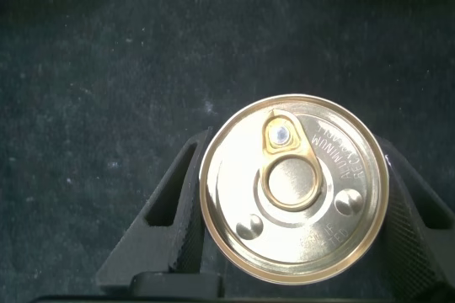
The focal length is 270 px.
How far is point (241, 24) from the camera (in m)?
0.126
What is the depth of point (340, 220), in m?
0.093
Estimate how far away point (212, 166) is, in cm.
9.6
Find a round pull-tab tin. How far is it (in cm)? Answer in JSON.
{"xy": [294, 173], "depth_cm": 9.5}
